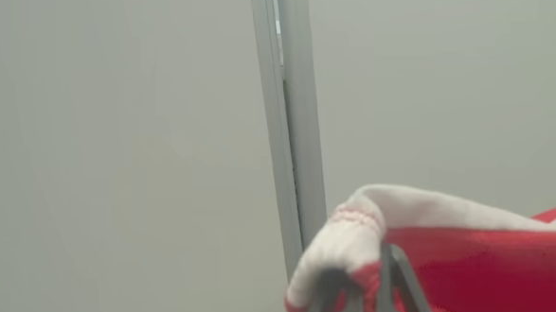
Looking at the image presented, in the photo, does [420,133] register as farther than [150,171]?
Yes

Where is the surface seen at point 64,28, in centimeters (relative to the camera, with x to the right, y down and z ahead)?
(-20.9, -12.5, 53.6)

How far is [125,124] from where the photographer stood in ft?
1.85

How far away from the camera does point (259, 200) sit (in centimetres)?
64.3

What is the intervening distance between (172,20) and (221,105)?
4.17 inches

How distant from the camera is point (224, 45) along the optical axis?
609 millimetres

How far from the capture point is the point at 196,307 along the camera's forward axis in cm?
61.0

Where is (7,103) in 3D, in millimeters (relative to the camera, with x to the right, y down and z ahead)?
(-258, -48, 516)

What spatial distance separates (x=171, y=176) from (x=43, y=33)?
188mm

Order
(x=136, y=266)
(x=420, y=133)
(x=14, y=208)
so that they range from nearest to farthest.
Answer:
1. (x=14, y=208)
2. (x=136, y=266)
3. (x=420, y=133)

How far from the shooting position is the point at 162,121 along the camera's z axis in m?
0.58

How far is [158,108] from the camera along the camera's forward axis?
0.58 metres

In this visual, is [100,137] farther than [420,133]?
No

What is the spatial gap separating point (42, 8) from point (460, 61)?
1.633 feet

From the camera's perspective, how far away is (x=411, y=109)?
0.64 metres

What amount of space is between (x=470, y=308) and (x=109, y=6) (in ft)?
1.71

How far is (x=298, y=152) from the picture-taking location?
2.186 ft

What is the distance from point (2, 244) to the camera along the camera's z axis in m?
0.52

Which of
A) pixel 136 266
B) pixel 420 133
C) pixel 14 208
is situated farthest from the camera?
pixel 420 133

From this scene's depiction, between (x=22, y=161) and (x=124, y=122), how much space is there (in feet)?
0.34

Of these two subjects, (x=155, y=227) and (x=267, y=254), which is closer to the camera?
(x=155, y=227)

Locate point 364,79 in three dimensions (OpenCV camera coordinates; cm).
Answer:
(12.3, -10.9, 67.7)

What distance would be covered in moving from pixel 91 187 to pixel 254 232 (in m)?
0.20
